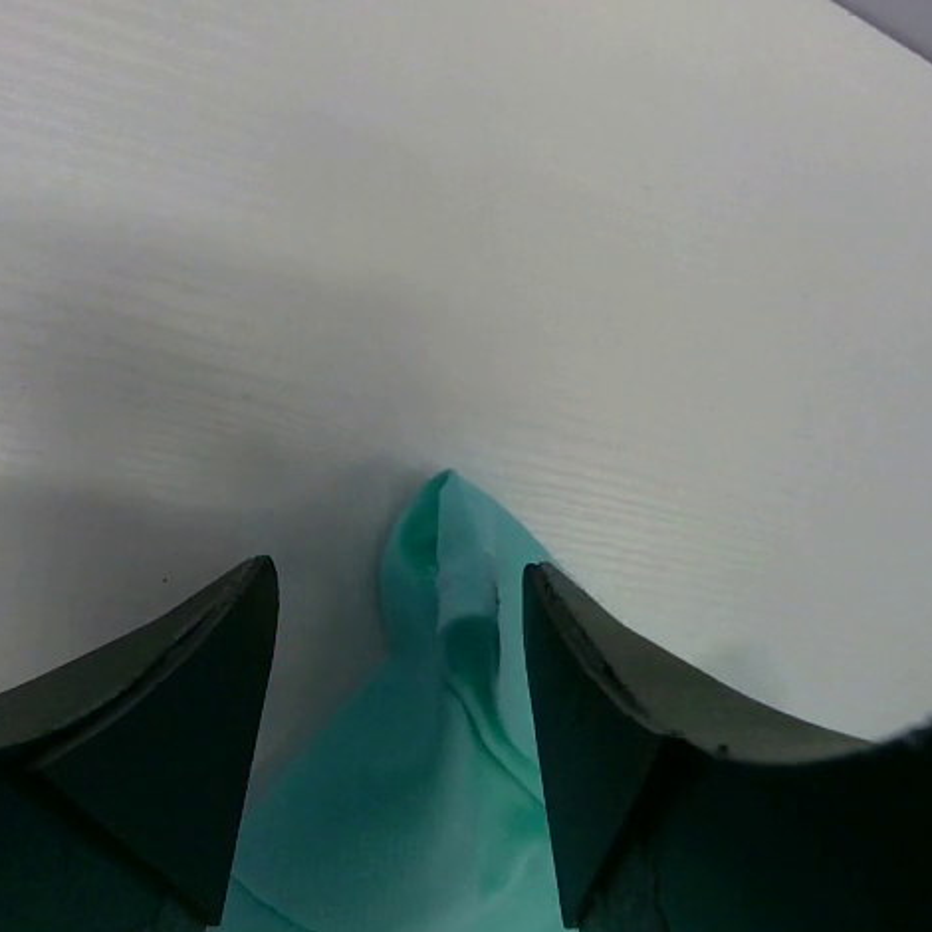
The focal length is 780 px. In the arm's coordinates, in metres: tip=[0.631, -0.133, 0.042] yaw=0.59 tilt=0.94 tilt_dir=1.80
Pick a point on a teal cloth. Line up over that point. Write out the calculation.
Teal cloth: at (453, 595)
Spot straight below the gripper: (369, 563)
Gap right in the picture ≈ 0.014 m
Gap up in the picture ≈ -0.007 m
Picture right, in the arm's axes = (cos(yaw), sin(yaw)) = (cos(0.59), sin(0.59)) = (0.831, 0.556)
Picture up, in the arm's axes = (-sin(yaw), cos(yaw)) = (-0.556, 0.831)
Move = gap right * picture right + gap up * picture up = 0.014 * (0.831, 0.556) + (-0.007) * (-0.556, 0.831) = (0.016, 0.002) m
Goal = tip + move = (0.631, -0.133) + (0.016, 0.002) = (0.647, -0.131) m
Distance to move = sqrt(0.016^2 + 0.002^2) = 0.016 m
Lined up before moving (within 0.02 m)? 0.016 < 0.02, so yes
